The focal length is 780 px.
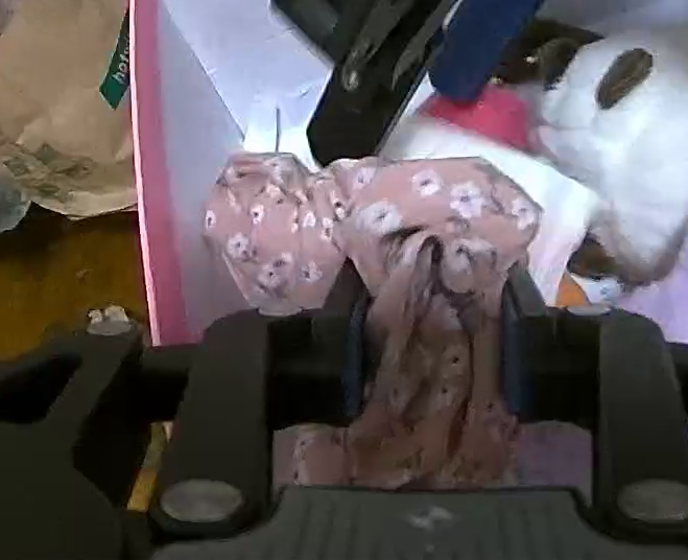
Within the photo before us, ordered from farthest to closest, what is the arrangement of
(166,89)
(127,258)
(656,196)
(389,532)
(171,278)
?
(127,258) → (166,89) → (656,196) → (171,278) → (389,532)

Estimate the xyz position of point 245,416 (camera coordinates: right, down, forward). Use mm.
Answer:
(-11, 15, 83)

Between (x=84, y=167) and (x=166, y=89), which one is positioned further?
(x=84, y=167)

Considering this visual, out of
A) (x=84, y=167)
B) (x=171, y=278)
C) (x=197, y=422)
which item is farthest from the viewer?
(x=84, y=167)

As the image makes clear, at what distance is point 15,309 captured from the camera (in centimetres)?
120.0

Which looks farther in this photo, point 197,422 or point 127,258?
point 127,258

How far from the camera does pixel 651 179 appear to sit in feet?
0.629

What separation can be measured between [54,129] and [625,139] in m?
0.800

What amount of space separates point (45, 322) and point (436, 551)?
3.964 feet

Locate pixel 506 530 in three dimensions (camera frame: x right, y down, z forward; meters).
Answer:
(0.013, 0.021, 0.061)

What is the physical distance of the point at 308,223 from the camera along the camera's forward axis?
6.34 inches

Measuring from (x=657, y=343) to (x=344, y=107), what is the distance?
0.084m

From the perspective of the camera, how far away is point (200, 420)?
0.082 metres

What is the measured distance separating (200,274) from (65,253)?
1.108 metres

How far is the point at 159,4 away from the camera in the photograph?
0.234 m

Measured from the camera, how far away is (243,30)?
259mm

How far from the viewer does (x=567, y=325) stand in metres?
0.109

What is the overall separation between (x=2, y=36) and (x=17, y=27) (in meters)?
0.022

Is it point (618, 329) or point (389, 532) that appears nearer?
point (389, 532)

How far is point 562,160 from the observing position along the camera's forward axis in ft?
0.689

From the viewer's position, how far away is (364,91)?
0.148 m

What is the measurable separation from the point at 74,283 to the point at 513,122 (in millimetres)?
1069

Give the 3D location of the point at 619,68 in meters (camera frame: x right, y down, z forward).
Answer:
(0.073, -0.055, 0.193)
